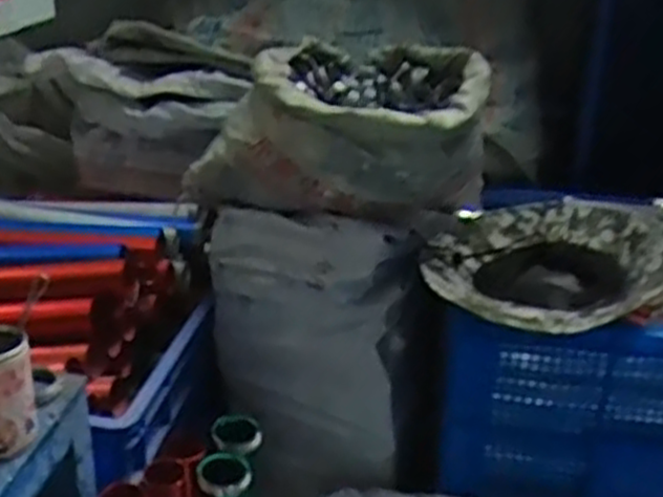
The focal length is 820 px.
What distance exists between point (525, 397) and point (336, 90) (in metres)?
0.536

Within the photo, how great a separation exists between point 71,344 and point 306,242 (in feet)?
1.197

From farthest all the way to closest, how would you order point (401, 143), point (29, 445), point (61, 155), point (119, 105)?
point (61, 155), point (119, 105), point (401, 143), point (29, 445)

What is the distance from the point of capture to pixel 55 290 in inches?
41.90

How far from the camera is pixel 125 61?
150.3cm

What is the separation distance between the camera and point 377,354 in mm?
1208

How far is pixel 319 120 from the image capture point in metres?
1.120

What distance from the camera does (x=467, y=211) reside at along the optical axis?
134.4cm

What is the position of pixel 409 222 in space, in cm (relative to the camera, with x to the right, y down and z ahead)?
(11.3, -3.7, 119.2)

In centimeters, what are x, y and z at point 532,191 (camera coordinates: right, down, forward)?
(33.2, -9.5, 137.4)

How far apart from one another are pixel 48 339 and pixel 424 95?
680mm

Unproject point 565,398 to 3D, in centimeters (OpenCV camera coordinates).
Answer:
(31.3, 20.1, 110.9)

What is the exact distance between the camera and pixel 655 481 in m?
1.139

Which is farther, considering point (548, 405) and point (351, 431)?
point (351, 431)

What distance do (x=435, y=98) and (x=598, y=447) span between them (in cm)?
56.6

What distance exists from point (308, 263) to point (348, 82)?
301mm

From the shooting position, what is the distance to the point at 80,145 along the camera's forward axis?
149.9 cm

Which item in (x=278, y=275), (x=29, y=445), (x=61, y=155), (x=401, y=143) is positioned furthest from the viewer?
(x=61, y=155)

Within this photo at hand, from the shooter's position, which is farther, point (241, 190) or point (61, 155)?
point (61, 155)

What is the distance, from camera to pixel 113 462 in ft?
3.206

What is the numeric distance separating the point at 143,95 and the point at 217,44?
173mm

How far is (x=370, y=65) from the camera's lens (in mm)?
1354

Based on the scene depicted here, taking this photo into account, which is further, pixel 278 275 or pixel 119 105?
pixel 119 105
